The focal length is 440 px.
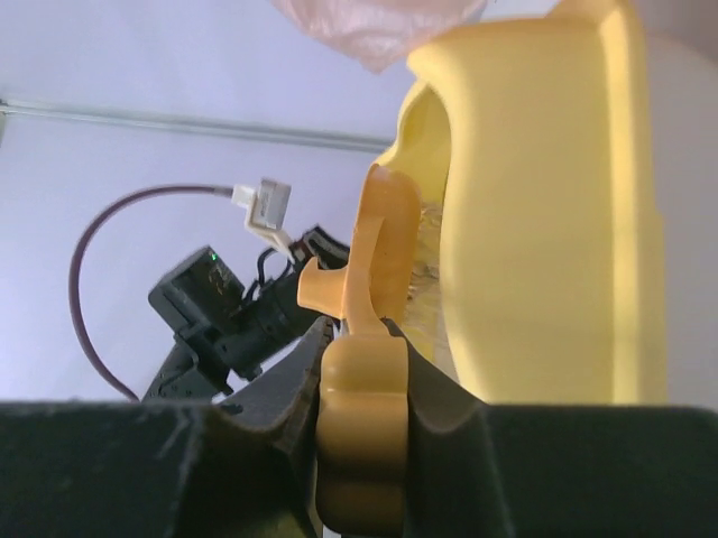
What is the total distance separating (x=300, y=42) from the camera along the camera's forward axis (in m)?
0.738

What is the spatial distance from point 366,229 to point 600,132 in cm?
10.0

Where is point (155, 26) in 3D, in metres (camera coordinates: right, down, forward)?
(-0.345, -0.413, 0.726)

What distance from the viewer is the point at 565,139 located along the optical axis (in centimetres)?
17.3

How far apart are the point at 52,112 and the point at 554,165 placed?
1151mm

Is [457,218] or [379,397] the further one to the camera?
[457,218]

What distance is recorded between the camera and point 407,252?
0.638ft

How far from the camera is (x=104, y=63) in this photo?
0.830 metres

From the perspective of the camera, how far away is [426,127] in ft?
1.183

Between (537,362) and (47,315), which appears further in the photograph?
(47,315)

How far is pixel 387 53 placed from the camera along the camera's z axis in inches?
8.77

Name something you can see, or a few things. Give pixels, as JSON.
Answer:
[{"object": "scoop", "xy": [379, 241]}]

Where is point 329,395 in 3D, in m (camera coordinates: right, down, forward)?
(-0.006, 0.025, 0.088)

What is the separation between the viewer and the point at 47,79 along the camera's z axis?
894 millimetres

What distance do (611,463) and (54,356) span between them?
1.063 metres

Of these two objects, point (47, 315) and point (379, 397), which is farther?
point (47, 315)

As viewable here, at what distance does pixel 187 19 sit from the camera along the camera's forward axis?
70.6 centimetres
